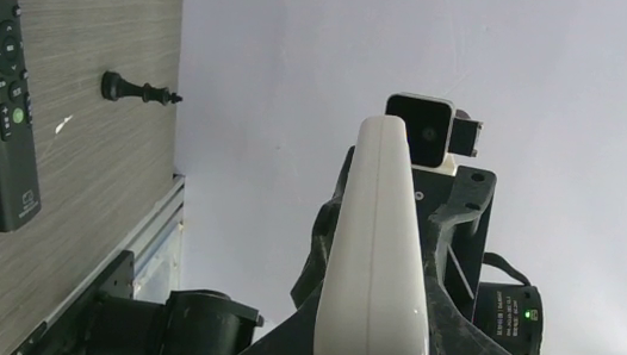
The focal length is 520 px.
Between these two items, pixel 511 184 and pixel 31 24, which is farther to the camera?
pixel 511 184

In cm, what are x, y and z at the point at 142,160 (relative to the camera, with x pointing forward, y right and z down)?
(60.5, -18.6, -1.8)

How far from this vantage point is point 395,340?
0.07 metres

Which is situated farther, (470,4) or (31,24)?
(470,4)

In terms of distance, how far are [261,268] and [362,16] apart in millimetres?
402

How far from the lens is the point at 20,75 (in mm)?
335

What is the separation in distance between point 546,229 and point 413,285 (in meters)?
0.77

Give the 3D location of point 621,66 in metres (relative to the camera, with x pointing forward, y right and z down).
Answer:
(0.680, 0.431, -0.158)

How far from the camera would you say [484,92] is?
70.4 cm

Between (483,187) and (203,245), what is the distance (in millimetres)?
603

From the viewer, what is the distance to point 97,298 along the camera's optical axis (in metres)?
0.50

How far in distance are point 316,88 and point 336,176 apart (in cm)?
12.9

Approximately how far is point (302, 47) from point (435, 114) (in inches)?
16.29

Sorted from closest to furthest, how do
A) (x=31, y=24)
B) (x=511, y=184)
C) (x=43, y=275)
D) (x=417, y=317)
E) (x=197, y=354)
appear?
(x=417, y=317), (x=31, y=24), (x=43, y=275), (x=197, y=354), (x=511, y=184)

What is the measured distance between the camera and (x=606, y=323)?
814mm

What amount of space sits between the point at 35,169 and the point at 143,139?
23.8 cm

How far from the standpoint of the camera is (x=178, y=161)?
0.77 m

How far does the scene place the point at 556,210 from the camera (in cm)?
75.4

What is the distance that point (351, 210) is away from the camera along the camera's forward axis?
0.343ft

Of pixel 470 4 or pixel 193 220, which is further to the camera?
pixel 193 220

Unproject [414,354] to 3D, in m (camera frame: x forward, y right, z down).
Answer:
(0.068, 0.014, 0.024)

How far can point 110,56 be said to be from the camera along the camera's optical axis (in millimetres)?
487

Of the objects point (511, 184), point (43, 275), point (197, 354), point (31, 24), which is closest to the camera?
point (31, 24)
